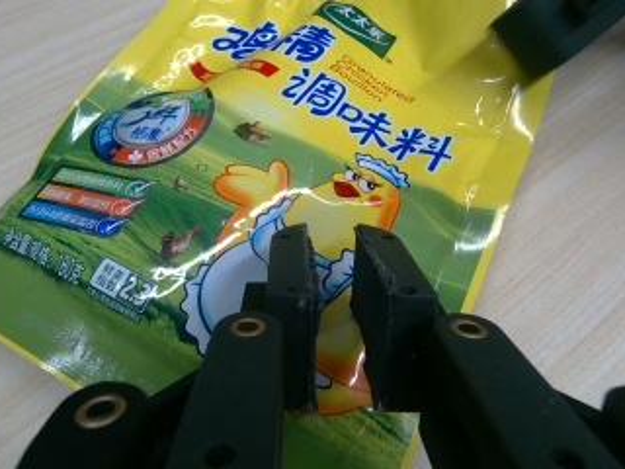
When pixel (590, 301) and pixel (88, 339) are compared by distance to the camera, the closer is pixel (88, 339).
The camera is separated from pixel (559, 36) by twelve centimetres.
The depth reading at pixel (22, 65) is nineteen centimetres.
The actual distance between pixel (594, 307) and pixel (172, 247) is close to thirteen centimetres.
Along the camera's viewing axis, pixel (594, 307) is thirteen centimetres out.
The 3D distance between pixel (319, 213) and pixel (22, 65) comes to eighteen centimetres.
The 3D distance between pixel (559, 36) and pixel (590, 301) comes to eight centimetres.
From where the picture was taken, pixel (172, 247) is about twelve centimetres away.
